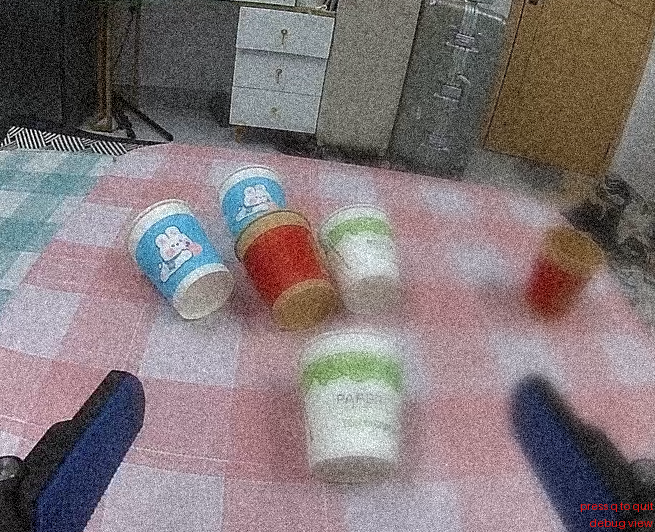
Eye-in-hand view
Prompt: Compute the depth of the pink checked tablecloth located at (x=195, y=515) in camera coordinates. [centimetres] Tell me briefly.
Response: Its depth is about 23.0cm.

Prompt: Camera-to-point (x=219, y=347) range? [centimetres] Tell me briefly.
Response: 34.3cm from the camera.

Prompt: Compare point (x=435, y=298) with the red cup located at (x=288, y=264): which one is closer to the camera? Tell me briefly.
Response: I'd say the red cup located at (x=288, y=264).

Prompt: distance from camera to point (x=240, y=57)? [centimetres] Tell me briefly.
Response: Estimated at 151.6cm.

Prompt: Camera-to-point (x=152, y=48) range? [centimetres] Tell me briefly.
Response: Somewhere near 185.5cm.

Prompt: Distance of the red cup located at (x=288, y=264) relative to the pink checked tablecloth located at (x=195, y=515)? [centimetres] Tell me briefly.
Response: The distance is about 20.4cm.

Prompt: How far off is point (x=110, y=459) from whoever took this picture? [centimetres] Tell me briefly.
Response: Close to 9.1cm.

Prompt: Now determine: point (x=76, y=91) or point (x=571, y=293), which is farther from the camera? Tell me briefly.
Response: Point (x=76, y=91) is further away.

